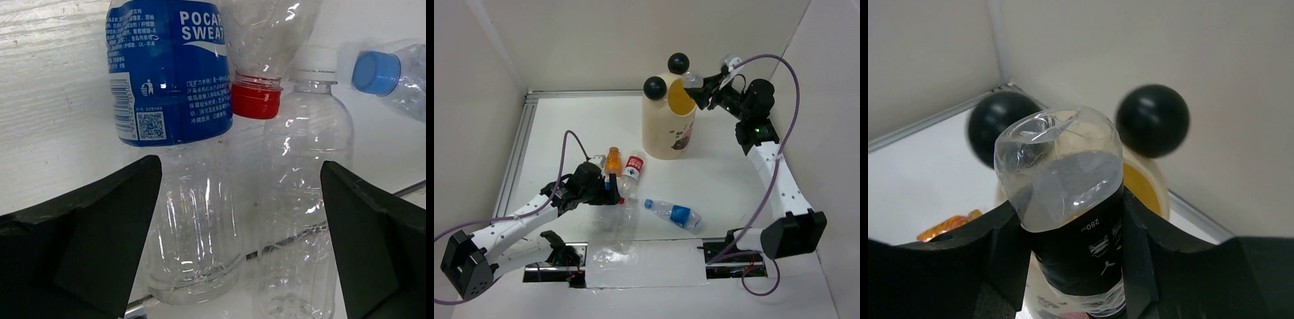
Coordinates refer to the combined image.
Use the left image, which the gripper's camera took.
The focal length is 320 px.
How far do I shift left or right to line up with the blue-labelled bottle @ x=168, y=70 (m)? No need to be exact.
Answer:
Left: 0.03 m
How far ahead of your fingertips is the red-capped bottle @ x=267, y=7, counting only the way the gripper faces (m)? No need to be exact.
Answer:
Approx. 0.08 m
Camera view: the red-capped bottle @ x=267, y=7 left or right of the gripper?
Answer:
Right
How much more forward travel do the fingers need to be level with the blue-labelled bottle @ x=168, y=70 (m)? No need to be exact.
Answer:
Approx. 0.03 m
